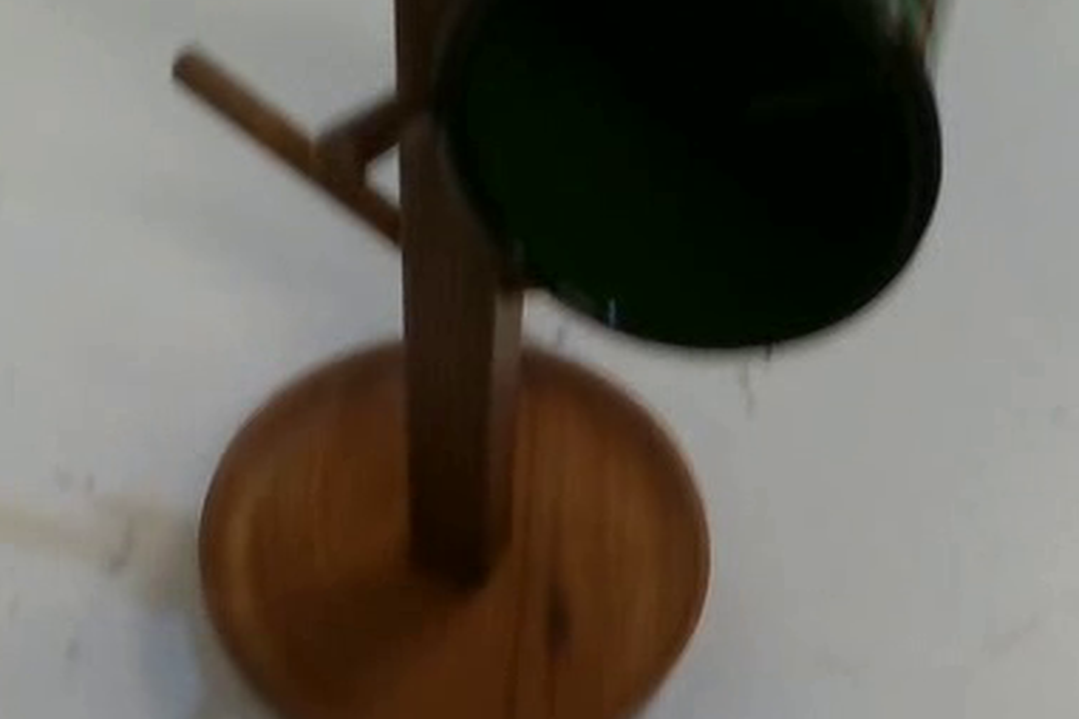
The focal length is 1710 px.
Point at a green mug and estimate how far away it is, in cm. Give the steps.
Position in the image: (689, 117)
Opposite edges: (437, 83), (930, 83)
Size in the image = 930 - 437 = 493 px
Real size ≈ 8.7 cm
Depth = focal length * real size / size in the image = 1710 * 8.7 / 493 = 30.2 cm
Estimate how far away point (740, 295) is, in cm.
32.2
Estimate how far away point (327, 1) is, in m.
0.649
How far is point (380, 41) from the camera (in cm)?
64.0
